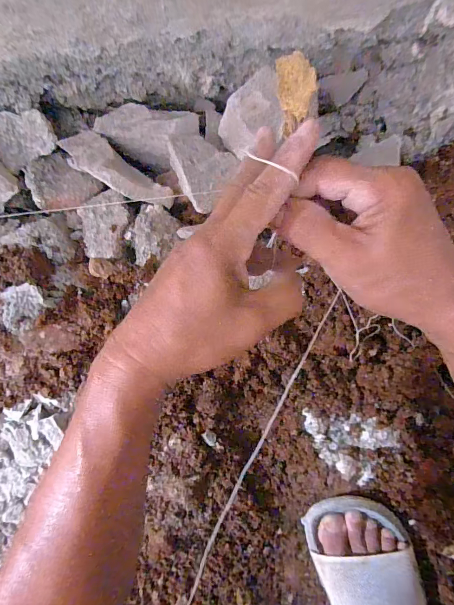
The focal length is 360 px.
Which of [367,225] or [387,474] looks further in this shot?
[387,474]

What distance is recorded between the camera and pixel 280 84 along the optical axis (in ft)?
0.646

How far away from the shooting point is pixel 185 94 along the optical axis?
459mm

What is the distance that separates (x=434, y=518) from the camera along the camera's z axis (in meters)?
0.412

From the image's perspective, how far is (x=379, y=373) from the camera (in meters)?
0.397

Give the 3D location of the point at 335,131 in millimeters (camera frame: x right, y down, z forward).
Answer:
(135, -212, 452)

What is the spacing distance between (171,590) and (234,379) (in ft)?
0.893

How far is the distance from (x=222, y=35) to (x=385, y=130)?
234 mm

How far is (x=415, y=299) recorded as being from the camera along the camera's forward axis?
189 millimetres

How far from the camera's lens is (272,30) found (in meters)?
0.369

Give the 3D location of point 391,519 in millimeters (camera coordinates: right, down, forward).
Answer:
(188, 248, 417)

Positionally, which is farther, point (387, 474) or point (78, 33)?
point (387, 474)

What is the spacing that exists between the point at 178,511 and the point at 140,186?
0.389 metres

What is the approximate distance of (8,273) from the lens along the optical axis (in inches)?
17.51

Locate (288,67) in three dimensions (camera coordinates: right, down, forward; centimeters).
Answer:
(3.3, -12.6, 19.5)

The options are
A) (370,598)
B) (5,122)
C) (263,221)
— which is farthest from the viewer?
(5,122)

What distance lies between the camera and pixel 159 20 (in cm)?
34.2

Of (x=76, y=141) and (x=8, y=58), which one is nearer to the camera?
(x=8, y=58)

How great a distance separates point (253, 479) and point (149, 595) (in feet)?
0.648

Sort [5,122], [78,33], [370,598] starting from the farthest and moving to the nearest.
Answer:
[5,122]
[370,598]
[78,33]

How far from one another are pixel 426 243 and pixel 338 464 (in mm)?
330

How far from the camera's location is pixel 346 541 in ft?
1.348

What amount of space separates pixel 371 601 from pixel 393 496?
10.6cm
